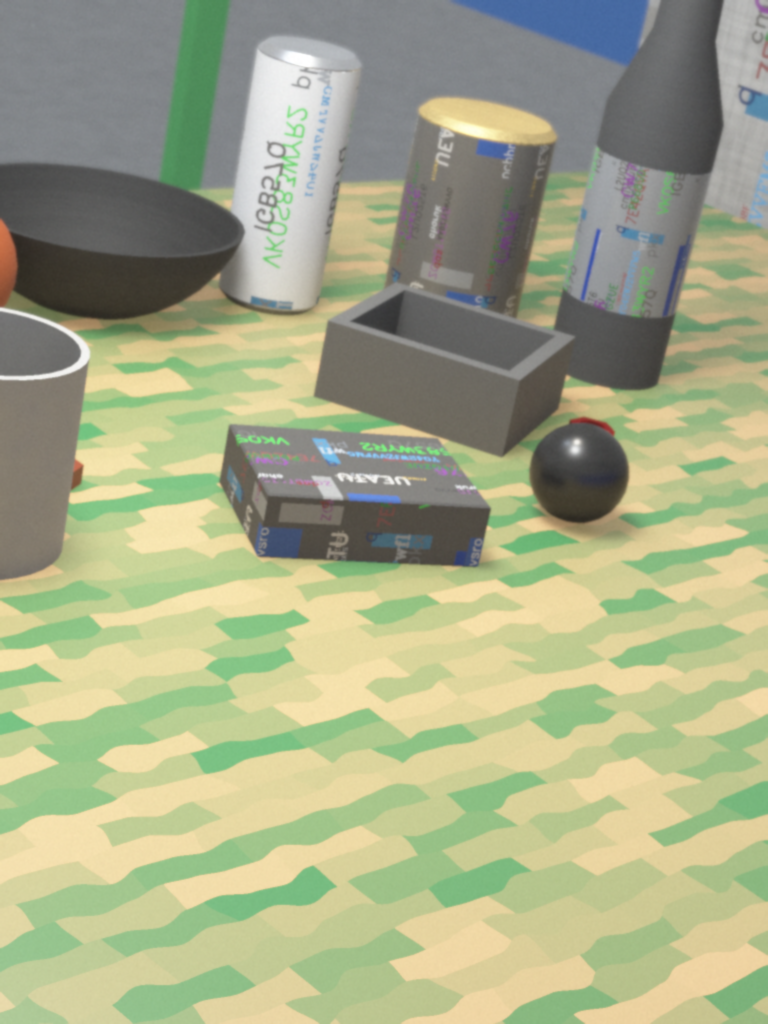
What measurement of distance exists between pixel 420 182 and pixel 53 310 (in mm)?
206

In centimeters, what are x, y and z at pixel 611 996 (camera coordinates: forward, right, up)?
(58.3, 6.3, -13.5)

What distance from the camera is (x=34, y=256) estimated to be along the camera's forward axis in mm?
970

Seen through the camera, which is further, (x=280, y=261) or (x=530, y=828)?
(x=280, y=261)

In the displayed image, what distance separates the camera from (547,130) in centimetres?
108.8

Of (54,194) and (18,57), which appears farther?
(18,57)

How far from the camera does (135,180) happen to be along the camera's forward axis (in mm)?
1094

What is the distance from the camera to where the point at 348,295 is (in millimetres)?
1132

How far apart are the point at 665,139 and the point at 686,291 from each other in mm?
257

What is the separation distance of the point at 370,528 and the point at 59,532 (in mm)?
123

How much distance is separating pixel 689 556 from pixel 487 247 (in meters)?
0.264

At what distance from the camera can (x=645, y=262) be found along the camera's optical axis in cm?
104.5

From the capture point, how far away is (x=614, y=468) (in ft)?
2.869

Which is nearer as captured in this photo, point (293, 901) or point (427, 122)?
point (293, 901)

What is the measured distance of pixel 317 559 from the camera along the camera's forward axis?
81.1 cm

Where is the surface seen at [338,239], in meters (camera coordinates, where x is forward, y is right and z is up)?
(1.229, -0.027, 0.160)

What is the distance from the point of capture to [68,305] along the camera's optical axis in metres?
0.998
